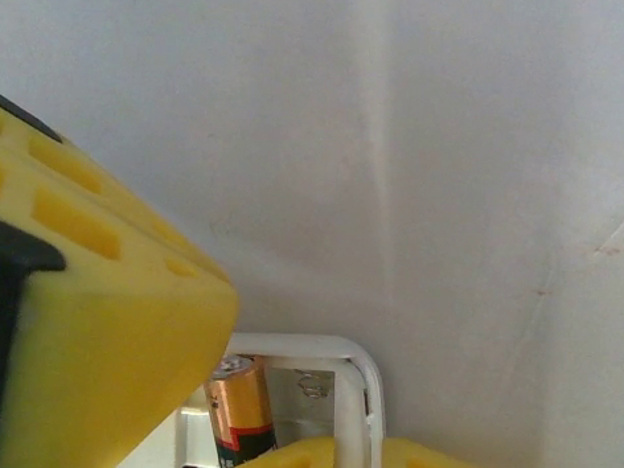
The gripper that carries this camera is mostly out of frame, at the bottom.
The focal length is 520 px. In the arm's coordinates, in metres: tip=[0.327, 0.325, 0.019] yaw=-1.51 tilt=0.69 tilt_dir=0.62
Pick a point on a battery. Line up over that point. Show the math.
Battery: at (239, 417)
Where the gripper would land: (360, 463)
Gap right in the image: about -0.013 m
Gap up in the image: about 0.010 m
Image right, in the arm's axes = (cos(yaw), sin(yaw)) = (cos(-1.51), sin(-1.51)) = (0.061, -0.998)
Image up, in the arm's axes = (-sin(yaw), cos(yaw)) = (0.998, 0.061)
Move = gap right * image right + gap up * image up = -0.013 * (0.061, -0.998) + 0.010 * (0.998, 0.061) = (0.009, 0.014) m
Target = tip + move = (0.327, 0.325) + (0.009, 0.014) = (0.336, 0.339) m
Length of the move = sqrt(0.009^2 + 0.014^2) = 0.017 m
Lined up already (within 0.02 m)? 0.017 < 0.02, so yes
